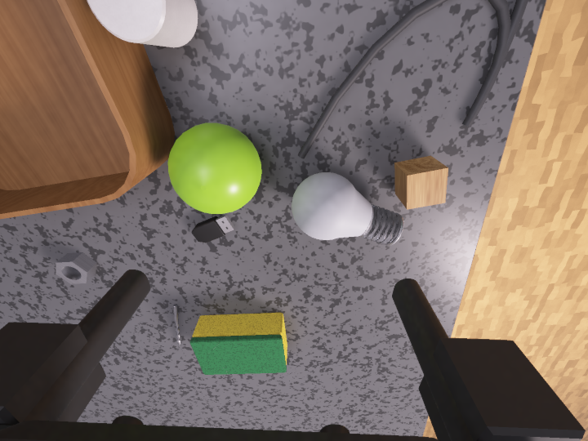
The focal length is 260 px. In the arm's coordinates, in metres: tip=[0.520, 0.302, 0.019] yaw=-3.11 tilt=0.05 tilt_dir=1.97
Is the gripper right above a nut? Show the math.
Nut: pixel (79, 264)
Going straight down, the gripper lands at: (283, 176)
Error right in the image ≈ -0.181 m
Error up in the image ≈ -0.082 m
Image right, in the arm's axes = (cos(yaw), sin(yaw)) = (cos(-3.11), sin(-3.11)) = (-1.000, -0.032)
Image up, in the arm's axes = (-sin(yaw), cos(yaw)) = (0.032, -1.000)
Move = error right × image right + error up × image up = -0.181 × (-1.000, -0.032) + (-0.082) × (0.032, -1.000) = (0.178, 0.088) m
Target = tip + move = (0.520, 0.302) + (0.178, 0.088) = (0.698, 0.390) m
Length of the move = √(0.178² + 0.088²) = 0.199 m
Lined up (within 0.02 m)? 0.199 ≥ 0.02, so no
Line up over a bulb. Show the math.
Bulb: pixel (341, 211)
Going straight down, the gripper lands at: (283, 176)
Error right in the image ≈ 0.039 m
Error up in the image ≈ -0.005 m
Image right, in the arm's axes = (cos(yaw), sin(yaw)) = (cos(-3.11), sin(-3.11)) = (-1.000, -0.032)
Image up, in the arm's axes = (-sin(yaw), cos(yaw)) = (0.032, -1.000)
Move = error right × image right + error up × image up = 0.039 × (-1.000, -0.032) + (-0.005) × (0.032, -1.000) = (-0.039, 0.004) m
Target = tip + move = (0.520, 0.302) + (-0.039, 0.004) = (0.481, 0.306) m
Length of the move = √((-0.039)² + 0.004²) = 0.039 m
Lined up before moving (within 0.02 m)? 0.039 ≥ 0.02, so no
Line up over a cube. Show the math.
Cube: pixel (420, 182)
Going straight down, the gripper lands at: (283, 176)
Error right in the image ≈ 0.092 m
Error up in the image ≈ 0.008 m (measured in the arm's xy plane; from this camera angle, the point appears below the landing spot)
Image right, in the arm's axes = (cos(yaw), sin(yaw)) = (cos(-3.11), sin(-3.11)) = (-1.000, -0.032)
Image up, in the arm's axes = (-sin(yaw), cos(yaw)) = (0.032, -1.000)
Move = error right × image right + error up × image up = 0.092 × (-1.000, -0.032) + 0.008 × (0.032, -1.000) = (-0.092, -0.011) m
Target = tip + move = (0.520, 0.302) + (-0.092, -0.011) = (0.428, 0.291) m
Length of the move = √((-0.092)² + (-0.011)²) = 0.093 m
Lined up before moving (within 0.02 m)? 0.093 ≥ 0.02, so no
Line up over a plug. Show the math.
Plug: pixel (212, 229)
Going straight down, the gripper lands at: (283, 176)
Error right in the image ≈ -0.057 m
Error up in the image ≈ -0.043 m
Image right, in the arm's axes = (cos(yaw), sin(yaw)) = (cos(-3.11), sin(-3.11)) = (-1.000, -0.032)
Image up, in the arm's axes = (-sin(yaw), cos(yaw)) = (0.032, -1.000)
Move = error right × image right + error up × image up = -0.057 × (-1.000, -0.032) + (-0.043) × (0.032, -1.000) = (0.056, 0.045) m
Target = tip + move = (0.520, 0.302) + (0.056, 0.045) = (0.576, 0.347) m
Length of the move = √(0.056² + 0.045²) = 0.072 m
Lined up before moving (within 0.02 m)? 0.072 ≥ 0.02, so no
